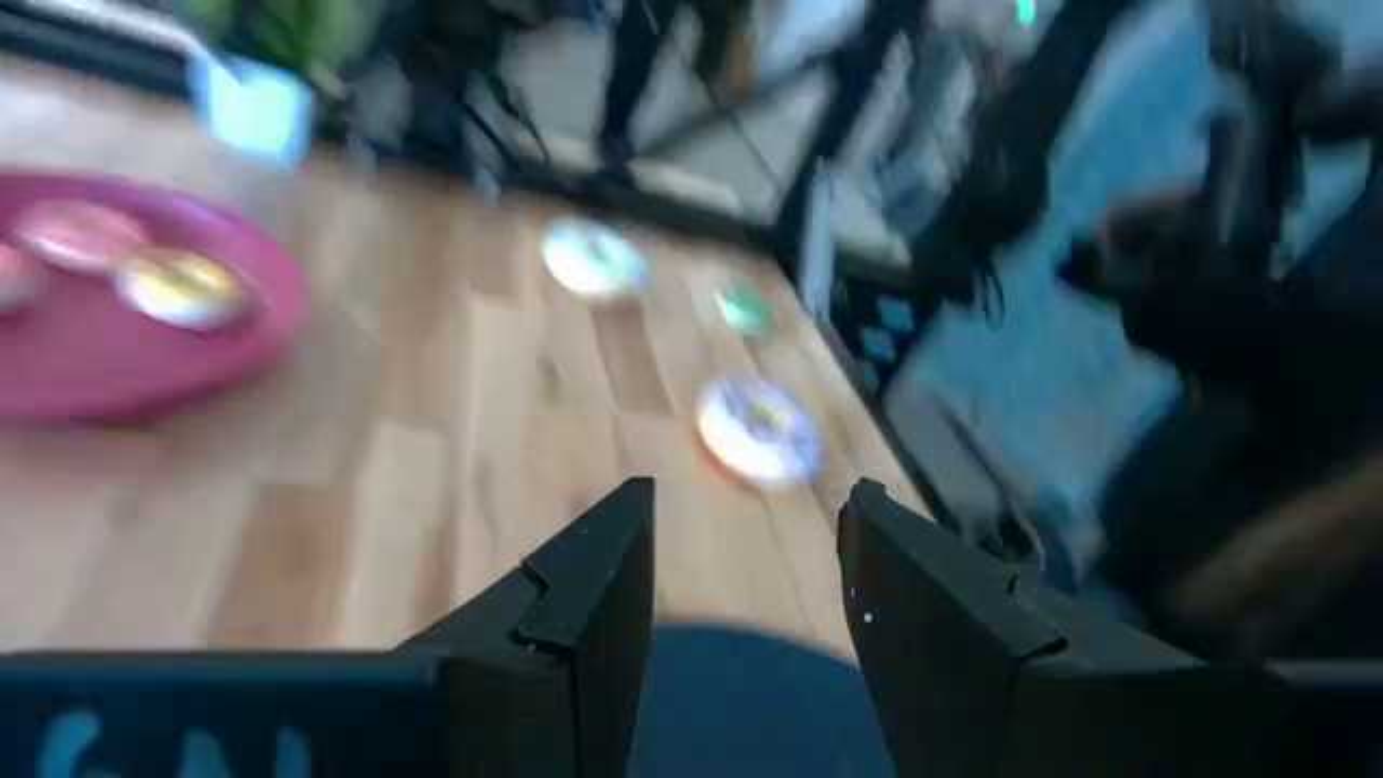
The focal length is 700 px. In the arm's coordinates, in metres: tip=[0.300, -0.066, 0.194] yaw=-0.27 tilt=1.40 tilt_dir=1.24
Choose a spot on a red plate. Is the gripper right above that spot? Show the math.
Red plate: at (98, 364)
Spot straight below the gripper: below the picture
Gap right in the picture ≈ -0.245 m
Gap up in the picture ≈ 0.197 m
Picture right, in the arm's axes = (cos(yaw), sin(yaw)) = (cos(-0.27), sin(-0.27)) = (0.964, -0.267)
Picture up, in the arm's axes = (-sin(yaw), cos(yaw)) = (0.267, 0.964)
Move = gap right * picture right + gap up * picture up = -0.245 * (0.964, -0.267) + 0.197 * (0.267, 0.964) = (-0.184, 0.255) m
New position = tip + move = (0.300, -0.066) + (-0.184, 0.255) = (0.116, 0.189) m
Distance to move = sqrt((-0.184)^2 + 0.255^2) = 0.314 m
Lined up (within 0.02 m)? 0.314 >= 0.02, so no
